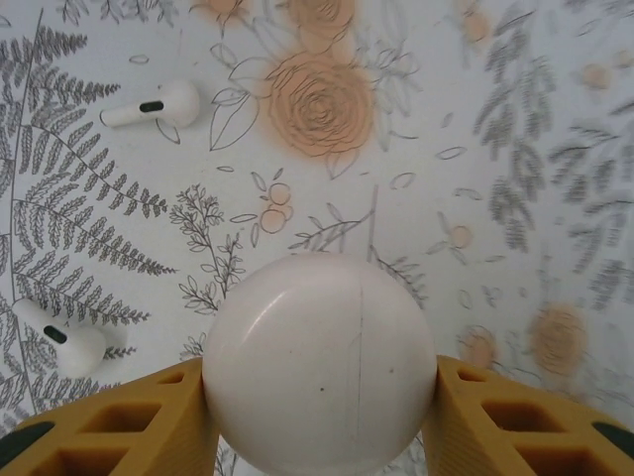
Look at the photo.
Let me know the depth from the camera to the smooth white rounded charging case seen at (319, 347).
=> around 0.075 metres
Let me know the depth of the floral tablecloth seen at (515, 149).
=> around 0.168 metres
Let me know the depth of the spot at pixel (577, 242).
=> around 0.173 metres
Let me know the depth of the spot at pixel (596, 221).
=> around 0.175 metres
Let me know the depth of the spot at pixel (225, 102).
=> around 0.145 metres
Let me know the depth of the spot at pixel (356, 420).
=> around 0.077 metres
